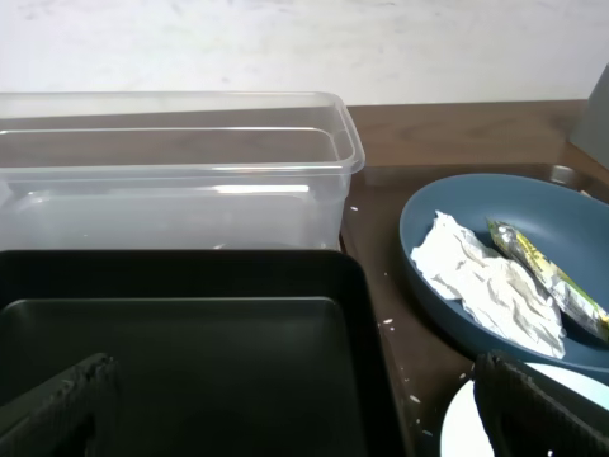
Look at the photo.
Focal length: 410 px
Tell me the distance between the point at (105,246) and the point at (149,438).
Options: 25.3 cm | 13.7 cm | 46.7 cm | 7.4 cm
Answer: 13.7 cm
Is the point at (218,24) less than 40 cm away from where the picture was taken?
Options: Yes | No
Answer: No
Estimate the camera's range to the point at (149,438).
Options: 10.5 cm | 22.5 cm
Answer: 22.5 cm
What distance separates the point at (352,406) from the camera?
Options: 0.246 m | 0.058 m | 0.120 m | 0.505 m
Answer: 0.246 m
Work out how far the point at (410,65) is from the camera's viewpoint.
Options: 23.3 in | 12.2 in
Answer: 23.3 in
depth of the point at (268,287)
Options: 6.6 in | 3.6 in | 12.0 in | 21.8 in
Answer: 12.0 in
